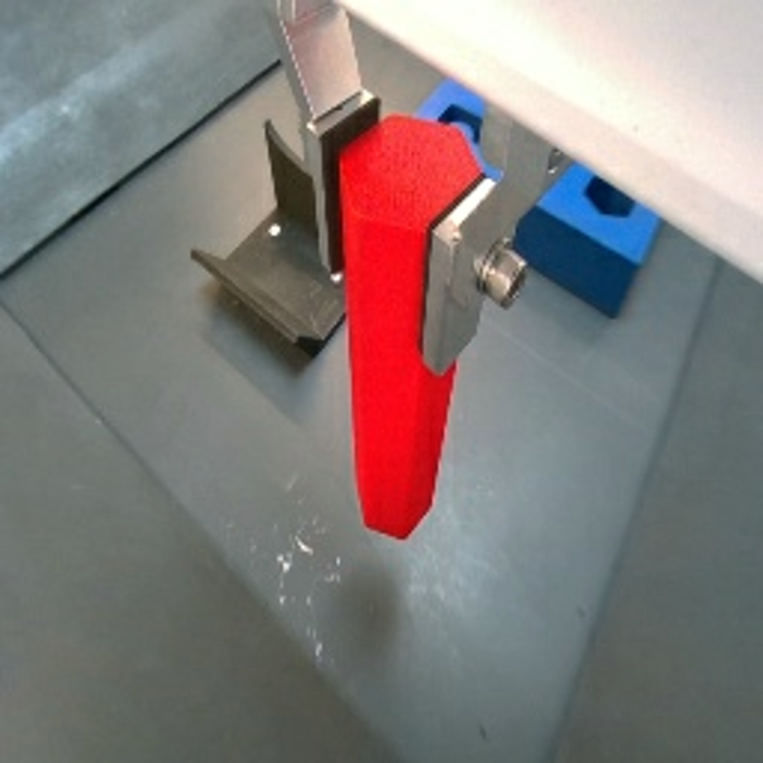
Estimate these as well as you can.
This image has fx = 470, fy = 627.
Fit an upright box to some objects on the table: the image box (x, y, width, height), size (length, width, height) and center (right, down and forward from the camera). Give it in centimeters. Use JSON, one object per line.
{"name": "black plastic holder", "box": [191, 122, 155, 233], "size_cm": [12.1, 10.7, 5.4], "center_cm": [-8.2, -8.0, 39.8]}

